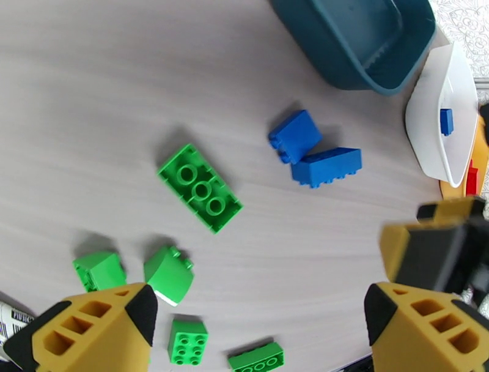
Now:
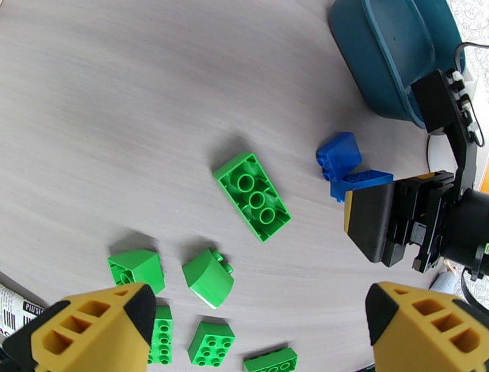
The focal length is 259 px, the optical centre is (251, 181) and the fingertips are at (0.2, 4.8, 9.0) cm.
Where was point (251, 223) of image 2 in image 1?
[200, 215]
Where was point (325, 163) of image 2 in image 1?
[278, 146]
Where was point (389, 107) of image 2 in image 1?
[347, 82]
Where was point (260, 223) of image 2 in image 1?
[208, 215]
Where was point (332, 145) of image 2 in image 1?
[283, 126]
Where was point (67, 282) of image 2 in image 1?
[44, 288]
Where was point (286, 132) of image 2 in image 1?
[231, 118]
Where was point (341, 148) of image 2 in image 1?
[296, 128]
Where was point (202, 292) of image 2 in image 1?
[161, 289]
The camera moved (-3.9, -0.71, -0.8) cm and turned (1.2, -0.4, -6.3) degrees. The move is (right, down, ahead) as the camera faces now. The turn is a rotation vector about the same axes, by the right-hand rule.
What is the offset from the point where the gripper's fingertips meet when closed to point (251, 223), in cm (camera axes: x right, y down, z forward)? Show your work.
In image 1: (200, 215)
Lens distortion: small
Corrected for the turn = (200, 215) rotated by (-1.2, 0.4, 6.3) degrees = (198, 215)
Shift in x = 198 - 251 = -53 px
Pixels from centre = 198 - 251 = -53 px
Depth = (focal length * move right - pixels from centre * move ahead) / shift = (259 * (-3.9) - (-53) * (-0.8)) / (-53) = (-1010.1 - 42.4) / (-53) = -1052.5 / (-53) = 19.9 cm
Right of the camera = (x - centre x) * depth / focal length = (251 - 251) * 19.9 / 259 = 0.0 cm
Down from the camera = (y - centre y) * depth / focal length = (223 - 181) * 19.9 / 259 = 3.2 cm
Offset = (right, down, depth) - fingertips = (0.0, 3.2, 19.9) - (0.2, 4.8, 9.0) = (-0.2, -1.6, 10.9) cm
Between the fingers? no
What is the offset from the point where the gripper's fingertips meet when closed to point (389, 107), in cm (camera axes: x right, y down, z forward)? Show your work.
In image 1: (347, 82)
Lens distortion: too large to triangulate
Depth ~ 20.9 cm
Right of the camera ~ 13.0 cm
Down from the camera ~ -6.9 cm
Offset = (right, down, depth) - fingertips = (13.0, -6.9, 20.9) - (0.2, 4.8, 9.0) = (12.8, -11.7, 11.9) cm
Between the fingers? no
